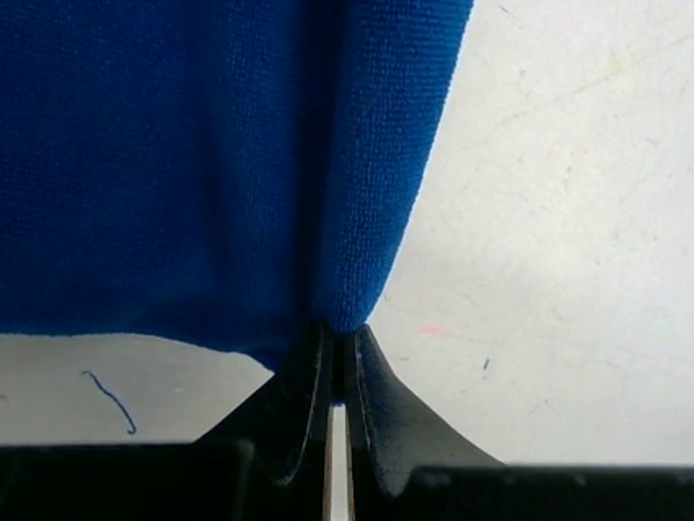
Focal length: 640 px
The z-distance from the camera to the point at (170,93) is 14.0 cm.
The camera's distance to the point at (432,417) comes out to 9.2 cm.
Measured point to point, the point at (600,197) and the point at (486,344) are 7.3 cm apart.
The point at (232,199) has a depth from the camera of 14.7 cm.
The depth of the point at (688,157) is 27.2 cm.
